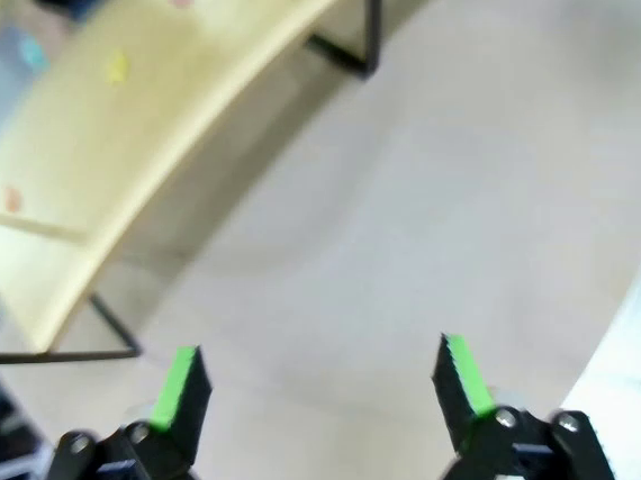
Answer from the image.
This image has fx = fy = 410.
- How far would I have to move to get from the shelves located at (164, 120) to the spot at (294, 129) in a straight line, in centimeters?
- About 18.9 cm apart.
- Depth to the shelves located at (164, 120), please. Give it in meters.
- The camera is 0.270 m from the shelves located at (164, 120).
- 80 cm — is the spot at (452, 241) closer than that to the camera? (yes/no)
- Yes.
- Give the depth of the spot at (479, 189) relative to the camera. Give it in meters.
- It's roughly 0.408 m from the lens.
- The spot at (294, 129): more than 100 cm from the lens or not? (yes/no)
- No.
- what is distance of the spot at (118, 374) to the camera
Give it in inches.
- Depth: 15.9 in.
